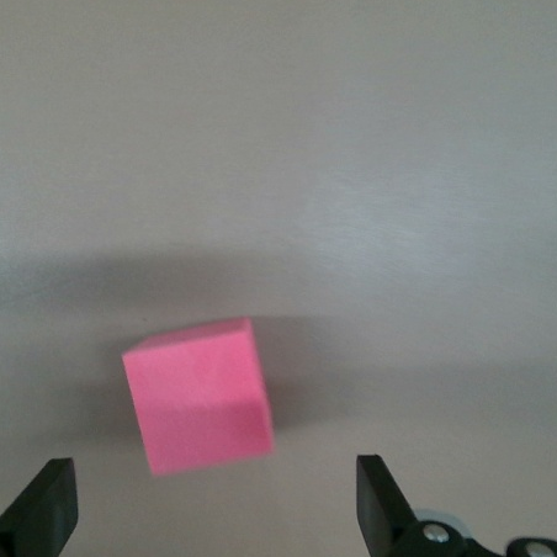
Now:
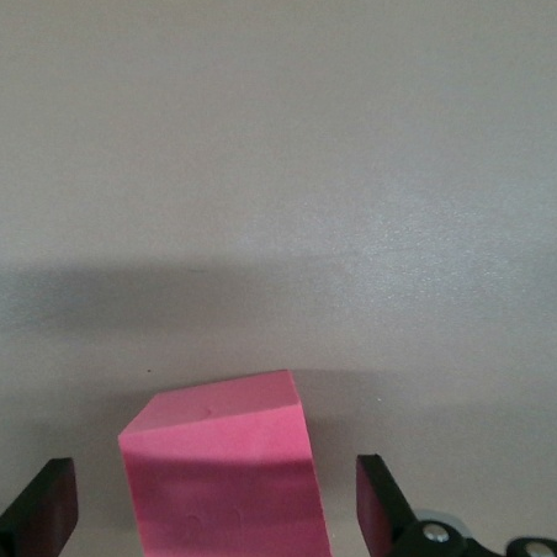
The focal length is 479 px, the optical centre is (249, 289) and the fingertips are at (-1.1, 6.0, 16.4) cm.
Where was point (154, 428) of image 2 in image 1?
[146, 351]
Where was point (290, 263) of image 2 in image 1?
[247, 236]
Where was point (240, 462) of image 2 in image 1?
[206, 371]
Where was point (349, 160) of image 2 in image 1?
[290, 158]
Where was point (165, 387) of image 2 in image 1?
[156, 331]
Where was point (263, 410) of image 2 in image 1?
[220, 336]
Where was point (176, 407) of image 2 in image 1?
[162, 339]
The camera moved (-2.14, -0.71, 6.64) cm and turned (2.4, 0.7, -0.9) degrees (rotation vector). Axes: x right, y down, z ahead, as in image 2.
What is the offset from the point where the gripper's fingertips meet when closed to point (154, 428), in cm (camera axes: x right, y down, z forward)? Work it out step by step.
In image 1: (146, 351)
Lens distortion: small
With the camera's turn undone = (146, 351) rotated by (-2.4, -0.7, 0.9) degrees = (138, 370)
Disparity in y = 370 − 428 = -58 px
Pixels from centre = 370 − 289 = 81 px
Depth = (focal length × move down − pixels from centre × move ahead) / disparity = (479 × (-0.71) − 81 × 6.64) / (-58) = (-340.09 − 537.84) / (-58) = -877.93 / (-58) = 15.1 cm
Right of the camera = (x − centre x) × depth / focal length = (154 − 249) × 15.1 / 479 = -3.0 cm
Down from the camera = (y − centre y) × depth / focal length = (428 − 289) × 15.1 / 479 = 4.4 cm
From the fingertips = (right, down, depth) − fingertips = (-3.0, 4.4, 15.1) − (-1.1, 6.0, 16.4) = (-1.9, -1.6, -1.3) cm
Between the fingers? maybe
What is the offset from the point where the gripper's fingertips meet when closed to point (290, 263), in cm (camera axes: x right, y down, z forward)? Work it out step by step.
In image 1: (247, 236)
Lens distortion: small
With the camera's turn undone = (247, 236) rotated by (-2.4, -0.7, 0.9) degrees = (242, 256)
Disparity in x = 242 − 290 = -48 px
Pixels from centre = 242 − 249 = -7 px
Depth = (focal length × move right − pixels from centre × move ahead) / disparity = (479 × (-2.14) − (-7) × 6.64) / (-48) = (-1025.06 − (-46.48)) / (-48) = -978.58 / (-48) = 20.4 cm
Right of the camera = (x − centre x) × depth / focal length = (290 − 249) × 20.4 / 479 = 1.7 cm
Down from the camera = (y − centre y) × depth / focal length = (263 − 289) × 20.4 / 479 = -1.1 cm
From the fingertips = (right, down, depth) − fingertips = (1.7, -1.1, 20.4) − (-1.1, 6.0, 16.4) = (2.8, -7.1, 4.0) cm
Between the fingers? no
